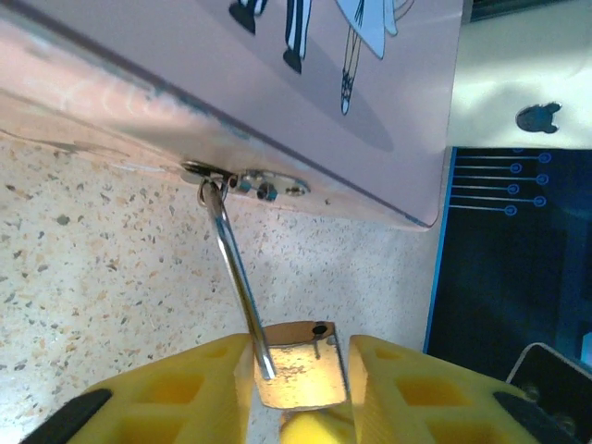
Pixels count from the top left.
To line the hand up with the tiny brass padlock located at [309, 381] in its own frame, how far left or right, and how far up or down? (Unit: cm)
0.3 to the right and 2.2 down
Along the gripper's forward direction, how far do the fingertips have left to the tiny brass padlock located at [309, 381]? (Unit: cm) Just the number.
0.9
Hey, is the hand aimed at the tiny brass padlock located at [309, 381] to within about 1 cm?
Nope
